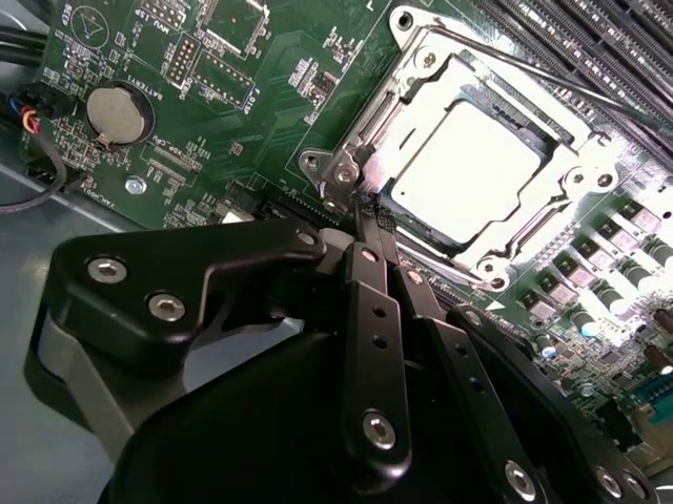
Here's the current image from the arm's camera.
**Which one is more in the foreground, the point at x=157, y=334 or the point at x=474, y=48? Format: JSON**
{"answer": "point at x=157, y=334"}

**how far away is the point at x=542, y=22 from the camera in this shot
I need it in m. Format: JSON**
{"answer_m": 0.128}

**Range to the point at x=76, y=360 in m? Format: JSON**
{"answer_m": 0.070}

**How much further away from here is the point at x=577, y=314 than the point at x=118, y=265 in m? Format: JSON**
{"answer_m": 0.109}

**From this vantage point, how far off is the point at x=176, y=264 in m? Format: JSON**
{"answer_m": 0.081}

